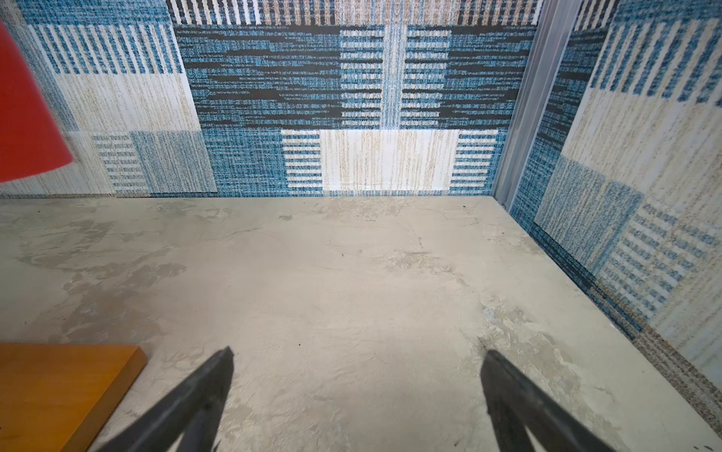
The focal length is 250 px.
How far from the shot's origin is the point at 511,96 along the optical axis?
432 millimetres

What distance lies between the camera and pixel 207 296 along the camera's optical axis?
0.915 ft

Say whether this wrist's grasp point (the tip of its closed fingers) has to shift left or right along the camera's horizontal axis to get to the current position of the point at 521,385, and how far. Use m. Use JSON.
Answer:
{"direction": "right", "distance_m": 0.050}

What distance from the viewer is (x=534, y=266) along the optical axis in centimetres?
32.2

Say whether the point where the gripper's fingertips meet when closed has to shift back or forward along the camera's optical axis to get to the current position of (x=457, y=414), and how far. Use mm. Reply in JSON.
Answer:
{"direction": "forward", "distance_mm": 95}

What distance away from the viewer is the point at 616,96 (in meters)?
0.298

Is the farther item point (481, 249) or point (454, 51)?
point (454, 51)

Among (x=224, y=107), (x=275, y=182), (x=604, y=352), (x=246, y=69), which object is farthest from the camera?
(x=275, y=182)

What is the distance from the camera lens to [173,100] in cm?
43.0

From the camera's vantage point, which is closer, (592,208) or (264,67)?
(592,208)

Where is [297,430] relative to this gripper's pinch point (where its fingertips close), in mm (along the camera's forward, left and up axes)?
(87, 42, -88)

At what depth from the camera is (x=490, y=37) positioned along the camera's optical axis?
391 millimetres

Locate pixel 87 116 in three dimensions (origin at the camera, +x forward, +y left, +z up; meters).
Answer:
(0.439, 0.467, 0.172)

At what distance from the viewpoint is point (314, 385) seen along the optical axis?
20.6 centimetres

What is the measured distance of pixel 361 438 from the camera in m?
0.178

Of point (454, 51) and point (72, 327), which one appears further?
point (454, 51)

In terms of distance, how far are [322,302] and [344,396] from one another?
92 mm

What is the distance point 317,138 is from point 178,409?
0.442m

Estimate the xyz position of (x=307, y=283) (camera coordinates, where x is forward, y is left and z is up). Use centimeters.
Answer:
(29.7, 5.8, -6.5)

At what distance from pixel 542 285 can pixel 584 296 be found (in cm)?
4.0

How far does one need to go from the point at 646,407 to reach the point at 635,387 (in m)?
0.014

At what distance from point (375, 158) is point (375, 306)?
293 millimetres

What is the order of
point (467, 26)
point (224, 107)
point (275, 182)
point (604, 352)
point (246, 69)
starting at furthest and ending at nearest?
point (275, 182), point (224, 107), point (246, 69), point (467, 26), point (604, 352)

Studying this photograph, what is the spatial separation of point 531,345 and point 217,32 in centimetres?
55.3

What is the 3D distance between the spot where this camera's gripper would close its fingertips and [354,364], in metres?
0.141

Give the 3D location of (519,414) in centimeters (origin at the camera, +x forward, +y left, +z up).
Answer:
(7.4, -4.8, -5.2)

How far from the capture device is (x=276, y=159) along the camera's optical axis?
48.1 cm
